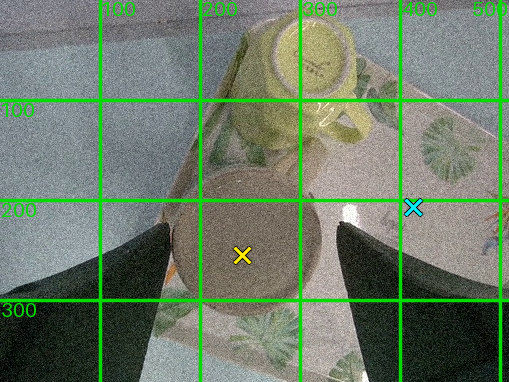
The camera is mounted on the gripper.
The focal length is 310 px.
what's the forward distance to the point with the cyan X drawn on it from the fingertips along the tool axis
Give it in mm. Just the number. 108
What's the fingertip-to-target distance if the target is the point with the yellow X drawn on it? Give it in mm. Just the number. 13
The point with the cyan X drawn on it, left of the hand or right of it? right
